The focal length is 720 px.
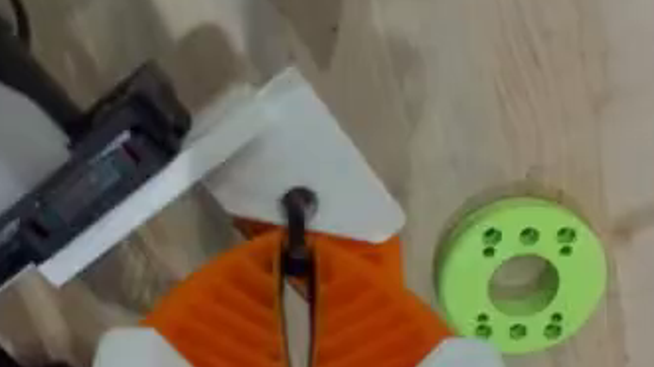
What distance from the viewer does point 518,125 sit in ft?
1.25

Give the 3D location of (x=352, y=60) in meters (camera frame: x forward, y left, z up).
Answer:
(0.363, -0.012, 0.060)

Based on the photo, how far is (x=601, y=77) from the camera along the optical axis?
0.38m

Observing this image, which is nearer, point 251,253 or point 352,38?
point 251,253

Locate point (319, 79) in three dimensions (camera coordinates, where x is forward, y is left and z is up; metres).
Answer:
(0.366, 0.005, 0.051)

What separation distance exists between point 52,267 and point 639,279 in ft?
1.11

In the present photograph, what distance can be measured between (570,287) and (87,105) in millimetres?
268

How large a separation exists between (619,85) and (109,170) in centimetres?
28.6

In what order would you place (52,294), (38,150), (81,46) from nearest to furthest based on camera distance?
(38,150) → (81,46) → (52,294)

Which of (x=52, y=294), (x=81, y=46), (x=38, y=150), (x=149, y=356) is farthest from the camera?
(x=52, y=294)

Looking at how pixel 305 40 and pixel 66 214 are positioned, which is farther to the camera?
pixel 305 40

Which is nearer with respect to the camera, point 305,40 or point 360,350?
point 360,350

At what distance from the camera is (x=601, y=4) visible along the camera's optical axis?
36.3 cm

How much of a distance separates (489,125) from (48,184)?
254 mm

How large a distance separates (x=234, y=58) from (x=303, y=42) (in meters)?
0.04

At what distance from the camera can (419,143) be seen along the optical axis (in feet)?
1.25

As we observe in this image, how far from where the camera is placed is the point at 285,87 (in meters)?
0.19

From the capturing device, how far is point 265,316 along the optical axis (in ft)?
0.54

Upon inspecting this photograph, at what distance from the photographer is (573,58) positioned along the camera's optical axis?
1.218 ft

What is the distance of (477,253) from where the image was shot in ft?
1.25

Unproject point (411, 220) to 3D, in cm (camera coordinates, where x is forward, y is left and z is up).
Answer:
(39.3, -4.5, -2.0)

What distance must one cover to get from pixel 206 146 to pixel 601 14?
255 millimetres

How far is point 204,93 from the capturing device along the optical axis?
0.36m
